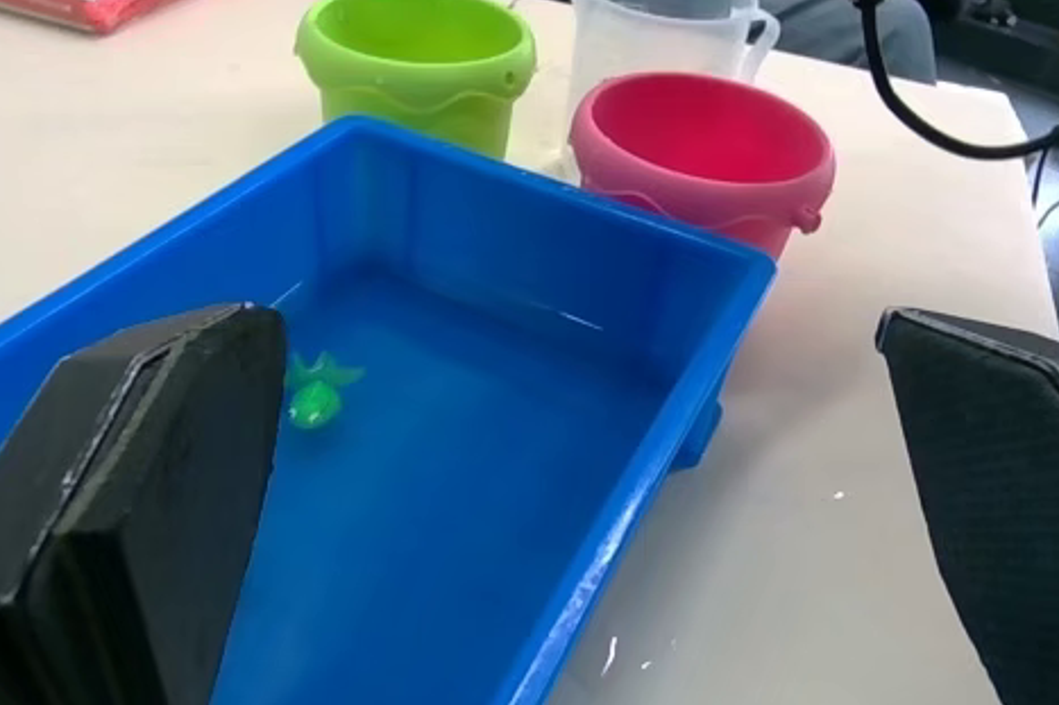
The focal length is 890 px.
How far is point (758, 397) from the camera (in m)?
0.373
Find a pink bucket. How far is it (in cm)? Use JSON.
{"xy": [715, 155], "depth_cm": 44.1}
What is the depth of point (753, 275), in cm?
31.8
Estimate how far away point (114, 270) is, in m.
0.285
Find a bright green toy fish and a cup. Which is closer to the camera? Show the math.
Bright green toy fish: at (311, 384), depth ≈ 33.5 cm
Cup: at (638, 21), depth ≈ 44.9 cm
Depths: 33.5 < 44.9
Closer: bright green toy fish
